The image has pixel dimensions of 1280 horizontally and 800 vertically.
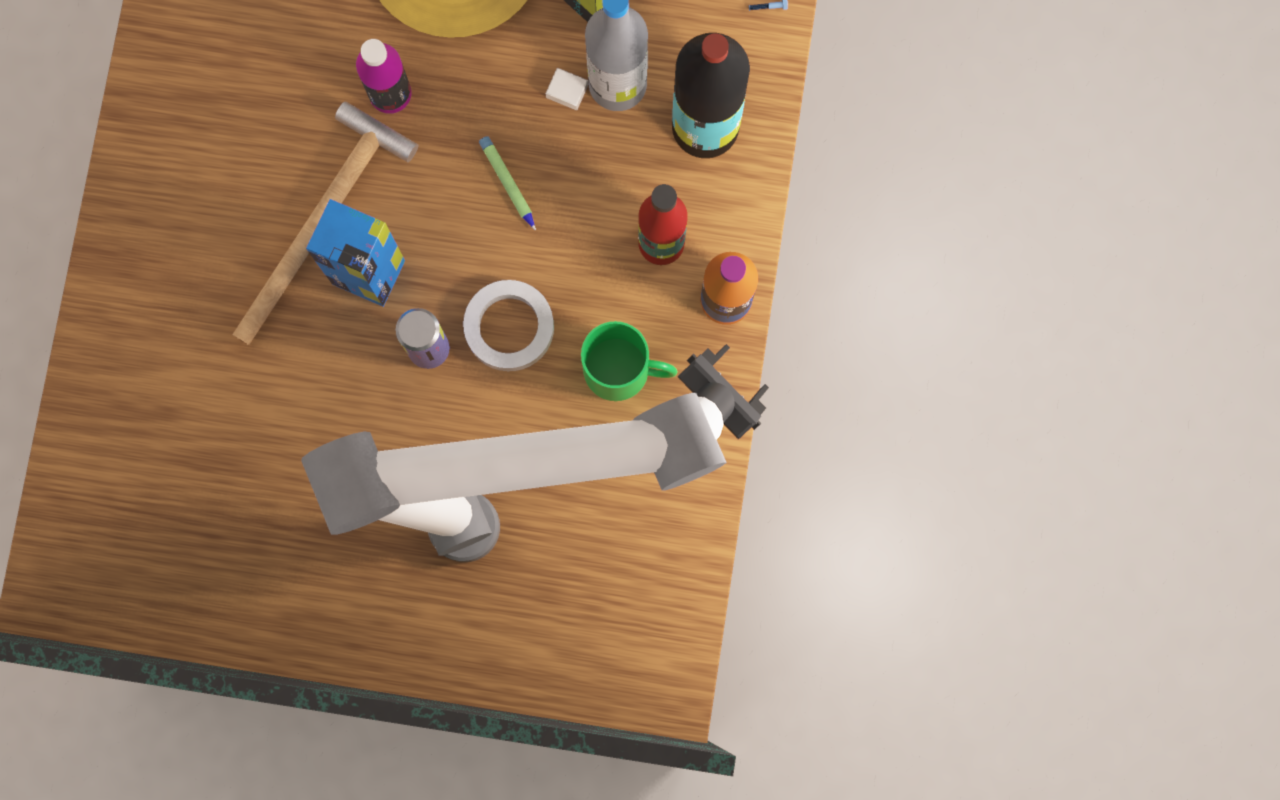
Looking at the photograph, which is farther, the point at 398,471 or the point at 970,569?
the point at 970,569

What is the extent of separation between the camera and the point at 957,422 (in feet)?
10.35

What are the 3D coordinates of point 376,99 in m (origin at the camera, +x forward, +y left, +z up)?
(2.467, 0.335, 0.382)

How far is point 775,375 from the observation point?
3.16m

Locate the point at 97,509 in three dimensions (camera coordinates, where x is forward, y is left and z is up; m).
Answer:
(2.440, 0.683, -0.138)

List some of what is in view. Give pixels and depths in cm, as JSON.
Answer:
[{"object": "bottle", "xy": [617, 55], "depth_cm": 232.3}]

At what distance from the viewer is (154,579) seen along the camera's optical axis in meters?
2.43

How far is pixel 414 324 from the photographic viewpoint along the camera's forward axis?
2341mm

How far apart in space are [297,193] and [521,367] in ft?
1.22

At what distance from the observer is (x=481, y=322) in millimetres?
2478

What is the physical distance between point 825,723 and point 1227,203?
1.09 meters

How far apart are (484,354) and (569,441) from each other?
0.66 metres

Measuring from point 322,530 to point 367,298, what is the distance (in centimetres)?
30.0

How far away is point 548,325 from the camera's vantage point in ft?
8.05

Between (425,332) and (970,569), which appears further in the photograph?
(970,569)

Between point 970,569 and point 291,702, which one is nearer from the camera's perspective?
point 291,702

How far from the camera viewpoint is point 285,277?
246.3 cm

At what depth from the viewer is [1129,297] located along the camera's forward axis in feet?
10.45
